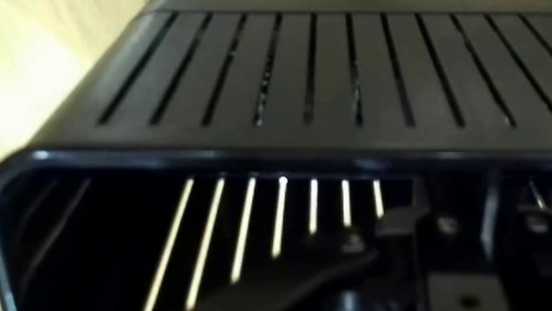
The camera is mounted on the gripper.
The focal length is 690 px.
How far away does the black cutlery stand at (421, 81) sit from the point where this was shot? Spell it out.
One hundred fifty millimetres.
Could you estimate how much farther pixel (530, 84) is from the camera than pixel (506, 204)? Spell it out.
Twenty-one millimetres.
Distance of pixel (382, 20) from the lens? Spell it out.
One hundred ninety-one millimetres.
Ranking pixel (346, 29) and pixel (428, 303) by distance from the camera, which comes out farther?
Pixel (346, 29).
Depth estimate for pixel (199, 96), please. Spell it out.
One hundred forty-four millimetres.
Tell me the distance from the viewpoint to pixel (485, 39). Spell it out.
One hundred seventy-four millimetres.
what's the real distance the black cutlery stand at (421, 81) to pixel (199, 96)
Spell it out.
Forty-nine millimetres.
